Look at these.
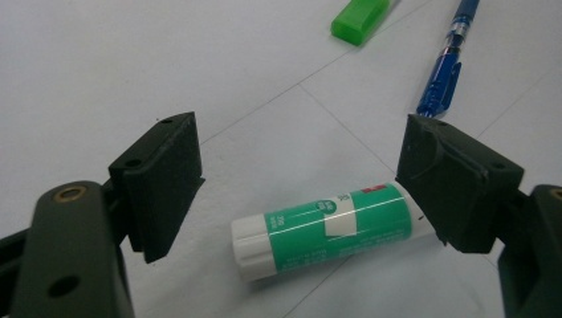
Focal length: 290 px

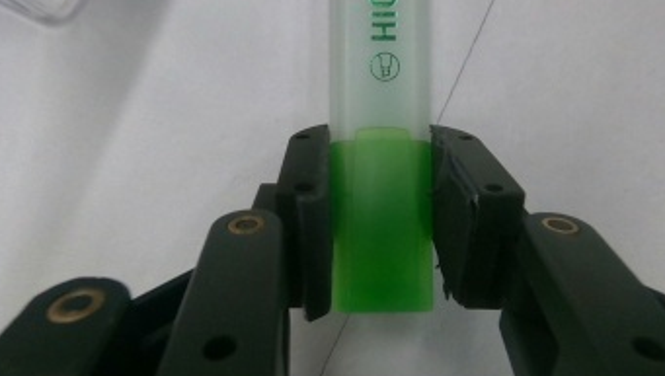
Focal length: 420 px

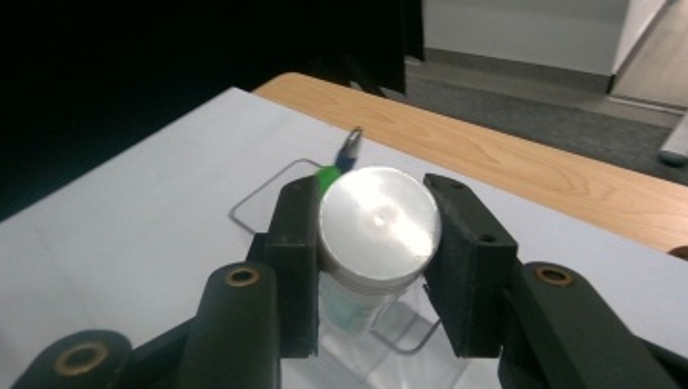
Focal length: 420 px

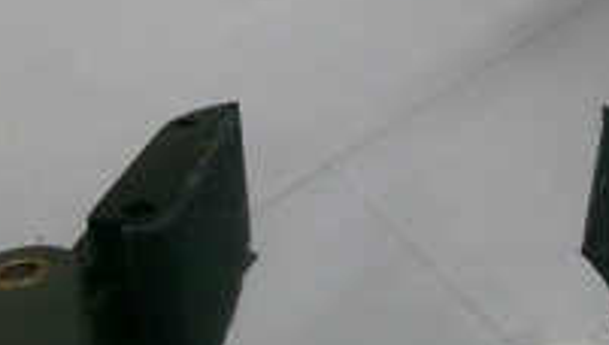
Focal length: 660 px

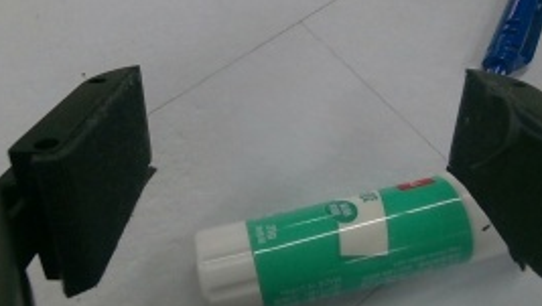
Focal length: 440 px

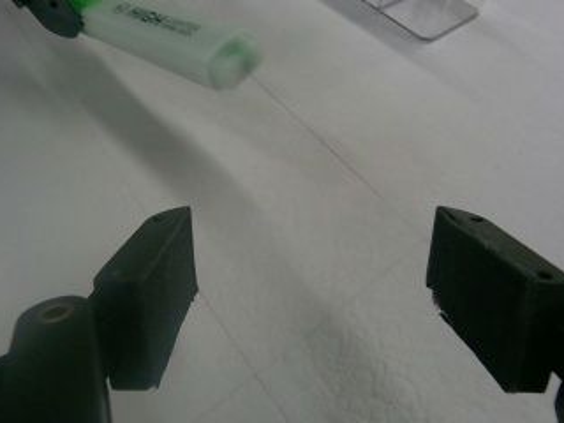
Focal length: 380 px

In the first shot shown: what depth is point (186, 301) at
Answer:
4.8 inches.
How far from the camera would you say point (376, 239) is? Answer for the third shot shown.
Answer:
3.5 inches.
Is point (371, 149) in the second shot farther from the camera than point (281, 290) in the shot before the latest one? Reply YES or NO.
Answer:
NO.
